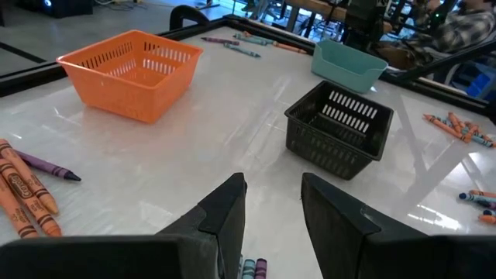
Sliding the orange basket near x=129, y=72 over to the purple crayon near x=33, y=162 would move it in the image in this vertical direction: down.
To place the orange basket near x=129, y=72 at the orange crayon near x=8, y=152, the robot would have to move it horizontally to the left in the image.
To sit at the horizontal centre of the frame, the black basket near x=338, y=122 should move left.
